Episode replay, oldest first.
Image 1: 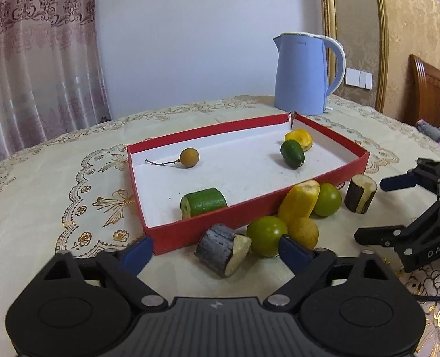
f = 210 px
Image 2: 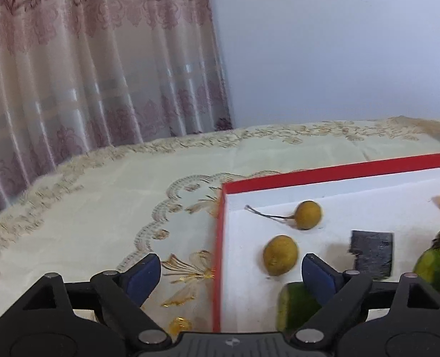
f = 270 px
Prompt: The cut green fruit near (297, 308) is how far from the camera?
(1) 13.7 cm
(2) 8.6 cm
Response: (1) 13.7 cm

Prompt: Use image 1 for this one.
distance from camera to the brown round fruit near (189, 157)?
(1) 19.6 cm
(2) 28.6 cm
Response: (2) 28.6 cm

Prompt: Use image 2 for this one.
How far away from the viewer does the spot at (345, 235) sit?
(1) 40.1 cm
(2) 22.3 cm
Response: (2) 22.3 cm

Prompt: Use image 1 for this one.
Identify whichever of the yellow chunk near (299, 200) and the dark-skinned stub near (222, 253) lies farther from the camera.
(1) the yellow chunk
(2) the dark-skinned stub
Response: (1) the yellow chunk

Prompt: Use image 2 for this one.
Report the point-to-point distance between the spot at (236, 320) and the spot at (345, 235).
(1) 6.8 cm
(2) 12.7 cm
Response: (2) 12.7 cm

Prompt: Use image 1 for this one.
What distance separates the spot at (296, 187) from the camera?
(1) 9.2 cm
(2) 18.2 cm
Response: (2) 18.2 cm

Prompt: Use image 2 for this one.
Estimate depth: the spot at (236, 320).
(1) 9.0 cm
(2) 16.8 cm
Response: (2) 16.8 cm

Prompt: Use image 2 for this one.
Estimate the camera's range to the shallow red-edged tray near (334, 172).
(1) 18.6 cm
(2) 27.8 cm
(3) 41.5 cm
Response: (2) 27.8 cm

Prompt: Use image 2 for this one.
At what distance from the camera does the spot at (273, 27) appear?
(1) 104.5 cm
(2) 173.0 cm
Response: (1) 104.5 cm

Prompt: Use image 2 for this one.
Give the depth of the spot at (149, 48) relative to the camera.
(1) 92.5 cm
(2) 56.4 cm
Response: (1) 92.5 cm

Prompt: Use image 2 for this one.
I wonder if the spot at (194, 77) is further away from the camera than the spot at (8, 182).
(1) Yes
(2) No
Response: (1) Yes

